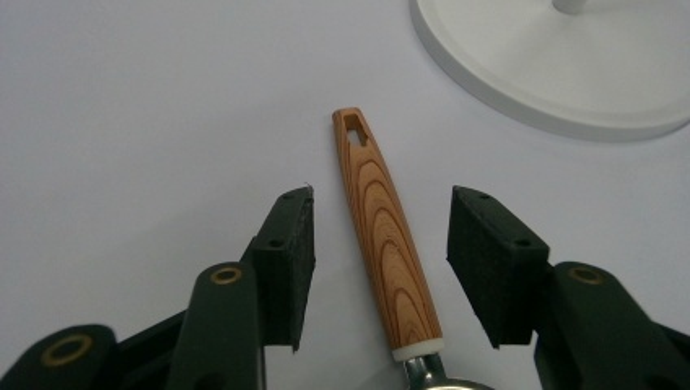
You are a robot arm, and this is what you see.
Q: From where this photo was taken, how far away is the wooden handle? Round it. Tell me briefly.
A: Somewhere near 14 centimeters.
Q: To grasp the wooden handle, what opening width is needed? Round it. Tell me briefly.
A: 2 centimeters wide.
